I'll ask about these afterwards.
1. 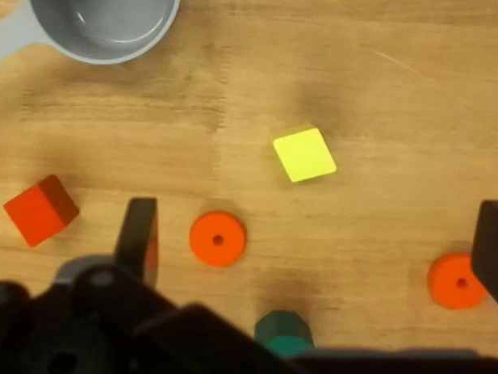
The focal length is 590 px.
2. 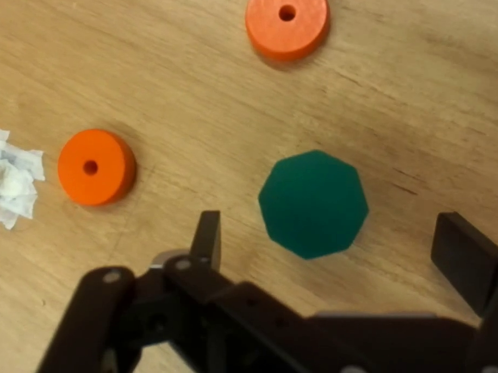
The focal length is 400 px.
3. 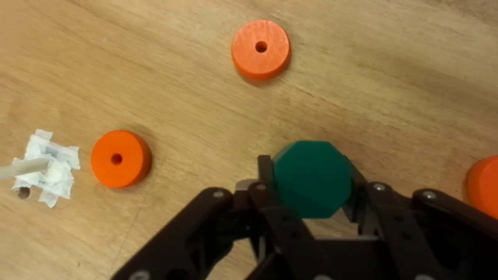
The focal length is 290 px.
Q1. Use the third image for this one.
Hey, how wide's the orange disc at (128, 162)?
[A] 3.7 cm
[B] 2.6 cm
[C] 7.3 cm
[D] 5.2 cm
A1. [A]

